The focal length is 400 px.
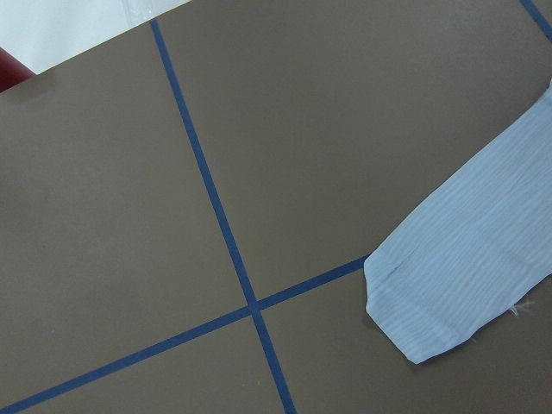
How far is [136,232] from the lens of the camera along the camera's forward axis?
0.455m

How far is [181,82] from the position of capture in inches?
19.50

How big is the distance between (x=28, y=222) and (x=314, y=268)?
350 millimetres

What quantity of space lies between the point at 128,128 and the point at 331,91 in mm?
249

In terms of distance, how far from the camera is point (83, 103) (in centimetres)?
51.6

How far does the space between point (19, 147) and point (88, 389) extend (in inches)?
12.44

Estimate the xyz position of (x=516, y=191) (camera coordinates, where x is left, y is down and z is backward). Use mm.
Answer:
(-232, -17, -388)

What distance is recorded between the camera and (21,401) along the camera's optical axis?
0.429m

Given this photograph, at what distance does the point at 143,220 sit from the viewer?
1.499 ft

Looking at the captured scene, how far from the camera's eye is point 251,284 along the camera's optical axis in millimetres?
415

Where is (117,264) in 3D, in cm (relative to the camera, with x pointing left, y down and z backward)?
(17.8, 6.2, -44.9)

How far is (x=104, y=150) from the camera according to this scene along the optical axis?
49.1cm

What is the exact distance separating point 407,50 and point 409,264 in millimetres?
240

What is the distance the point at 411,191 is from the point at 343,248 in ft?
0.299

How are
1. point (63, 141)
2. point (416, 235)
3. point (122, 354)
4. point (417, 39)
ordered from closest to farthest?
point (416, 235) < point (122, 354) < point (417, 39) < point (63, 141)

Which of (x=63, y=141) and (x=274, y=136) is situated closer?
(x=274, y=136)

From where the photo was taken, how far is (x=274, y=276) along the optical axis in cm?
41.3

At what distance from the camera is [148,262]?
0.443 meters

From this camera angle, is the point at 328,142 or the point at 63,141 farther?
the point at 63,141

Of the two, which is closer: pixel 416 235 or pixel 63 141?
pixel 416 235

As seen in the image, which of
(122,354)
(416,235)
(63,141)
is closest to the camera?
(416,235)

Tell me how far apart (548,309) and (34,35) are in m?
0.850

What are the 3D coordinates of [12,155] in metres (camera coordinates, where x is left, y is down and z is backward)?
(0.340, -0.069, -0.516)
